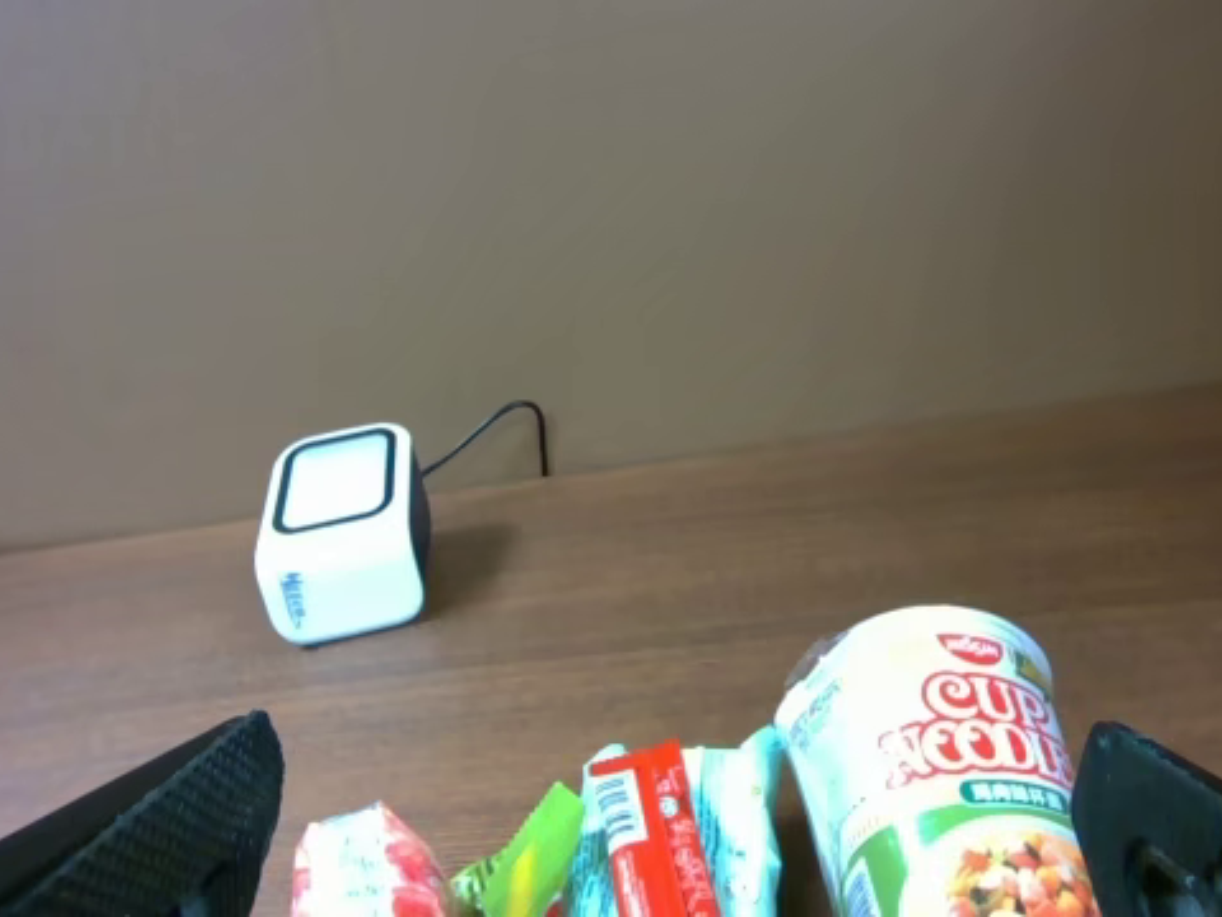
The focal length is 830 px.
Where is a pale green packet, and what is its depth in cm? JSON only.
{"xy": [731, 773], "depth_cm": 29.3}
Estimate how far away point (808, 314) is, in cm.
60.2
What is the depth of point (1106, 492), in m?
0.503
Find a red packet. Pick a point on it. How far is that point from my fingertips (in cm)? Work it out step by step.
Where the fingertips would meet: at (675, 759), depth ≈ 9.5 cm
Red packet: at (642, 785), depth ≈ 28.6 cm
Forward = object depth − fingertip depth = 28.6 − 9.5 = 19.1 cm
Right of the fingertips ≈ -1.2 cm
Down from the fingertips ≈ 8.0 cm
Distance = √(forward² + right² + down²) = √(19.1² + (-1.2)² + 8.0²) = 20.7 cm
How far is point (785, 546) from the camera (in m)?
0.504
